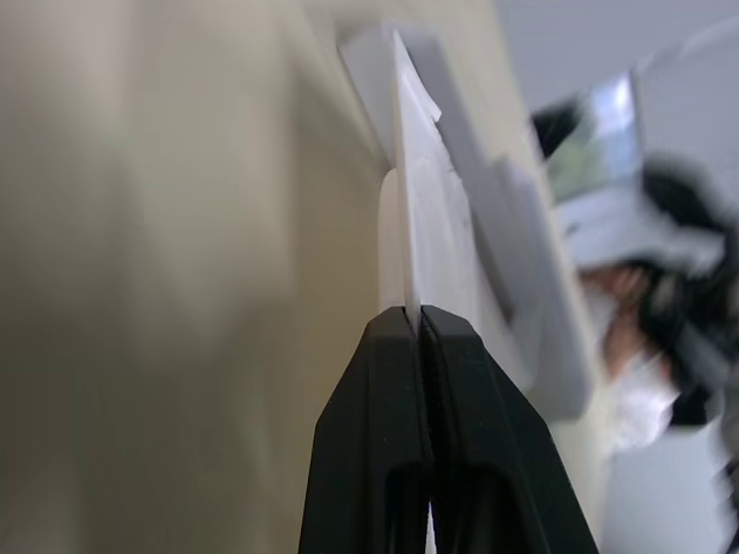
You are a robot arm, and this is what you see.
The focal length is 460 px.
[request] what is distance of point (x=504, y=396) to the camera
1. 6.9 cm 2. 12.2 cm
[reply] 1
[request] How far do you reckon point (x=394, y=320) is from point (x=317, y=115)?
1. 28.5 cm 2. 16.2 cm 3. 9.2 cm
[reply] 3
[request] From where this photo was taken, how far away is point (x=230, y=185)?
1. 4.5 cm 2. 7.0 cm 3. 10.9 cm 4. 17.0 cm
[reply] 3
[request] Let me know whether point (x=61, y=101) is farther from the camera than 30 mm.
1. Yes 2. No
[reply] 1
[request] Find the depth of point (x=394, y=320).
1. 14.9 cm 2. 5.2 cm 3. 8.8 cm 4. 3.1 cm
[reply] 3
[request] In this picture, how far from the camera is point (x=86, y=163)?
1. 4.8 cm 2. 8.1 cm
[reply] 2
